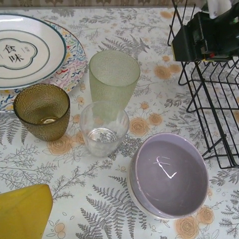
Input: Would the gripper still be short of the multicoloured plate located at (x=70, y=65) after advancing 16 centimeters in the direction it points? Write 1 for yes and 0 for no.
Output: 1
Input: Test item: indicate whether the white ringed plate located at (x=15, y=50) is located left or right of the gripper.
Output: left
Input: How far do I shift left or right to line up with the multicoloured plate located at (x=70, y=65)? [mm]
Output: left by 158
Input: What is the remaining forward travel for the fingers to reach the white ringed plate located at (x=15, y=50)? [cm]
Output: 33.7
